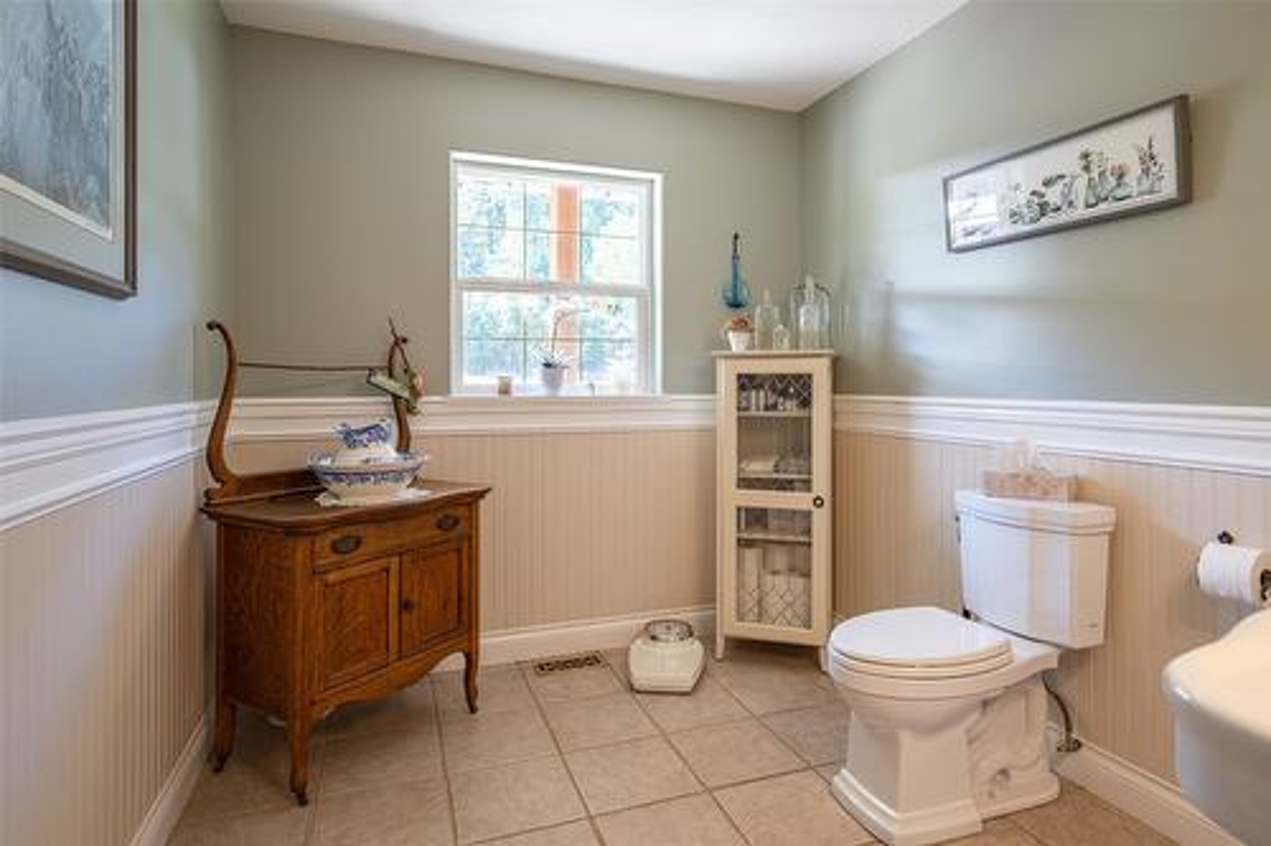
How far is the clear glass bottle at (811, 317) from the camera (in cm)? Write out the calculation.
Edge pixels: (811, 275), (811, 350)
Actual size ≈ 31.9 cm
Apparent size = 350 − 275 = 75 px
Focal length ≈ 680 px
Distance from the camera = focal length × actual size / apparent size = 680 × 31.9 / 75 = 289.2 cm
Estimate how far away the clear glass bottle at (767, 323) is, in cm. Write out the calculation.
Edge pixels: (767, 288), (767, 350)
Actual size ≈ 27.7 cm
Apparent size = 350 − 288 = 62 px
Distance from the camera = focal length × actual size / apparent size = 680 × 27.7 / 62 = 303.8 cm
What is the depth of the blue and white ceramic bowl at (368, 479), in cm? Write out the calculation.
Edge pixels: (311, 467), (423, 465)
Actual size ≈ 33.6 cm
Apparent size = √((423 − 311)² + (467 − 465)²) = 112 px
Distance from the camera = focal length × actual size / apparent size = 680 × 33.6 / 112 = 204.0 cm
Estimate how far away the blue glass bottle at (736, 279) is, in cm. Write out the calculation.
Edge pixels: (735, 231), (735, 311)
Actual size ≈ 35.1 cm
Apparent size = 311 − 231 = 80 px
Distance from the camera = focal length × actual size / apparent size = 680 × 35.1 / 80 = 298.4 cm
